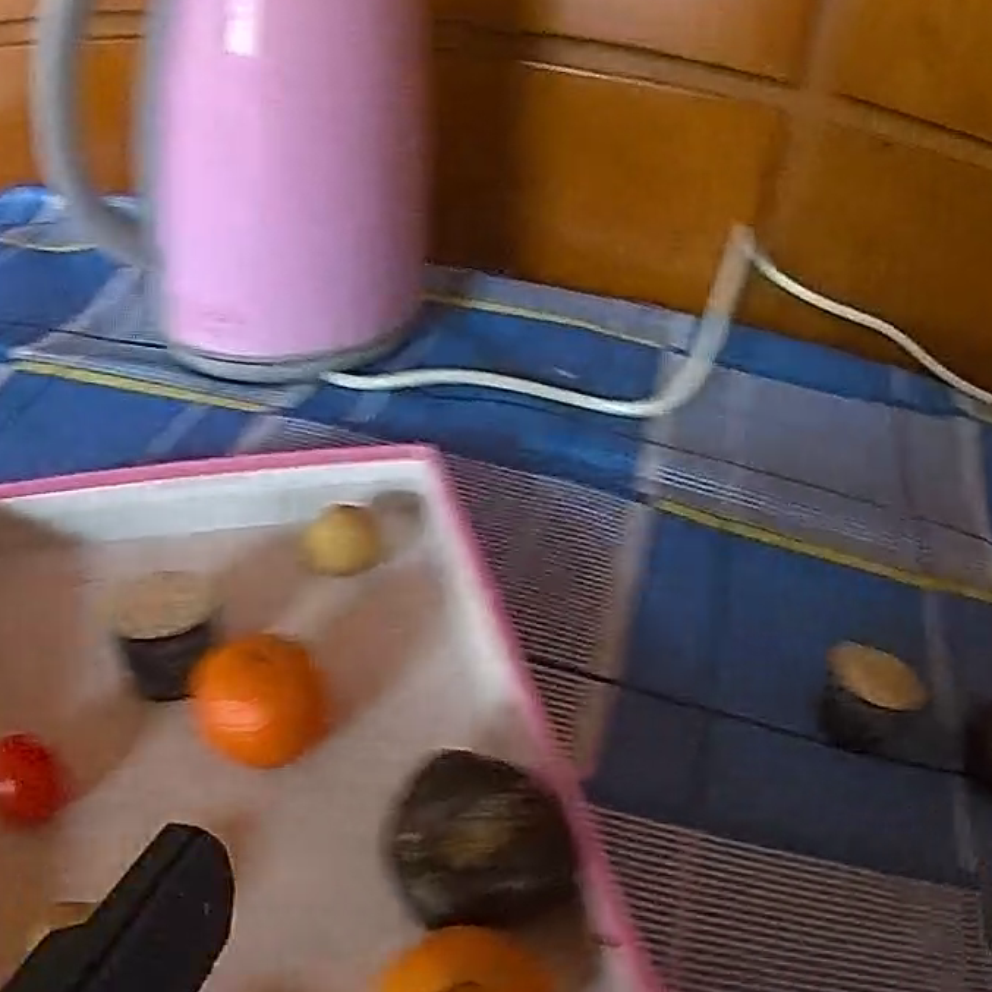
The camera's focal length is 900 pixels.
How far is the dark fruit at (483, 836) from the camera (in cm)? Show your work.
True size ≈ 4.5 cm
Edges: (387, 839), (570, 835)
Size in the image = sqrt((570 - 387)^2 + (839 - 835)^2) = 183 px
Depth = focal length * true size / size in the image = 900 * 4.5 / 183 = 22.1 cm
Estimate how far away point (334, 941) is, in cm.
20.4
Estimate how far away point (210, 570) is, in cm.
29.8
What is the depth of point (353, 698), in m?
0.267
